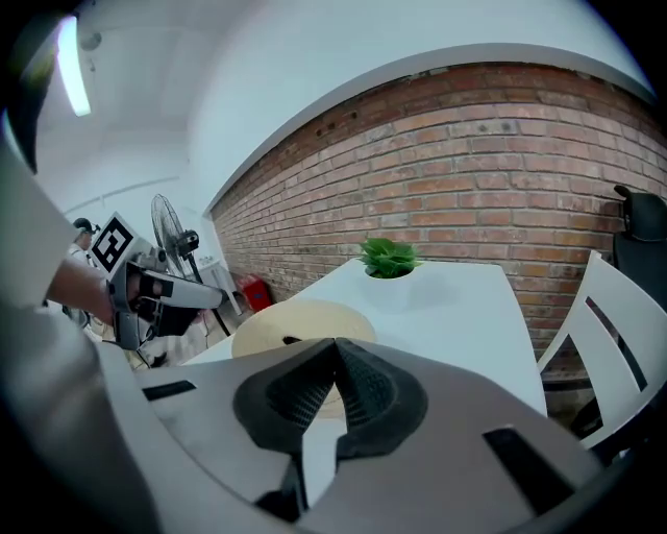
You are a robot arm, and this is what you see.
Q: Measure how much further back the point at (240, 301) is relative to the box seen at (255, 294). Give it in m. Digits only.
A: 0.90
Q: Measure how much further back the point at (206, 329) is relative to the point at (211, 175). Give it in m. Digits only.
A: 0.37
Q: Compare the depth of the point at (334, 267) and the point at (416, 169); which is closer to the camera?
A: point at (416, 169)
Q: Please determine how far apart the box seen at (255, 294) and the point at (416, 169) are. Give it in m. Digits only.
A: 1.53
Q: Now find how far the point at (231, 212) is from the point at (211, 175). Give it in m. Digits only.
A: 0.46
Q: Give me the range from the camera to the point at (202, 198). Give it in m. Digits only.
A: 1.70
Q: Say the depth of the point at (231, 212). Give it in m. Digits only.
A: 1.53
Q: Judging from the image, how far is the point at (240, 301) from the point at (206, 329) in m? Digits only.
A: 0.71
